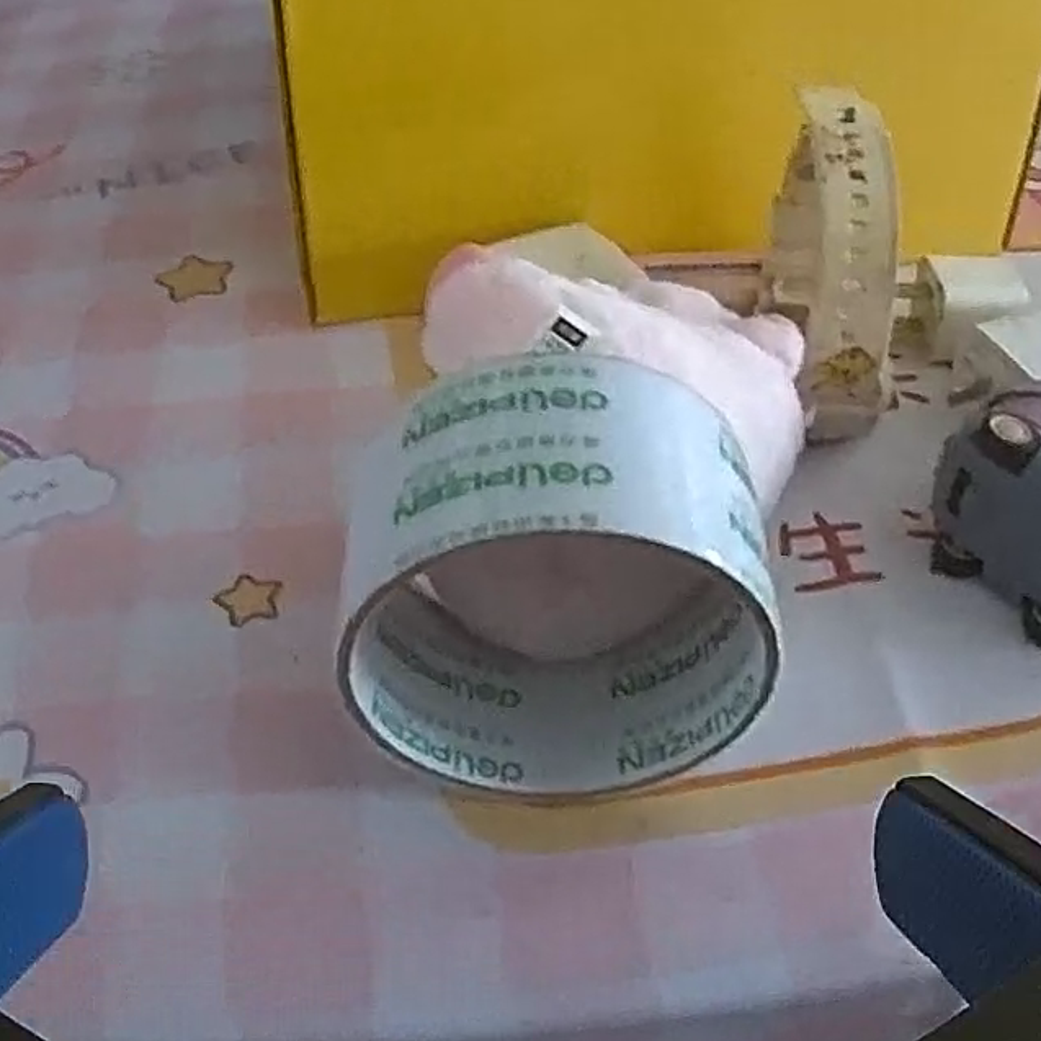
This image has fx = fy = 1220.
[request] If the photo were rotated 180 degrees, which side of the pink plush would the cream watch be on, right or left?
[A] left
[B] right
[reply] A
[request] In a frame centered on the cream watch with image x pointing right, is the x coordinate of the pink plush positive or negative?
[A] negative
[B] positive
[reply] A
